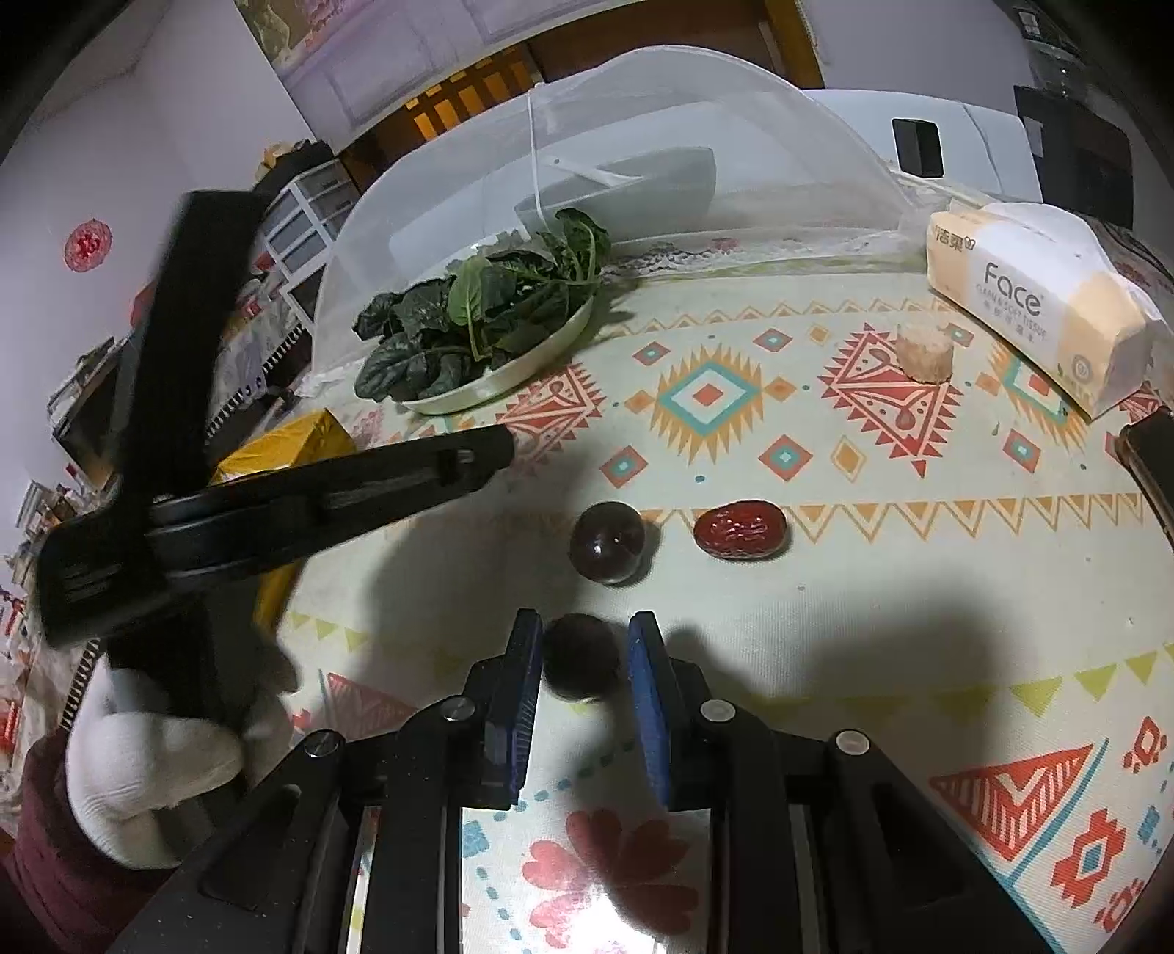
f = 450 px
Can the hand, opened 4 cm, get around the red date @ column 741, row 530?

Yes.

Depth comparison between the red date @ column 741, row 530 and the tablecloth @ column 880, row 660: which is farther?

red date

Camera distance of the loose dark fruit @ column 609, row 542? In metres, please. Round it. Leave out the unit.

0.15

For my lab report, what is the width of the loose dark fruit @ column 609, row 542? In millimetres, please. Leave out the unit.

25

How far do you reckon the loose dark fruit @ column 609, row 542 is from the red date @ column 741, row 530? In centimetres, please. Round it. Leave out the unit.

4

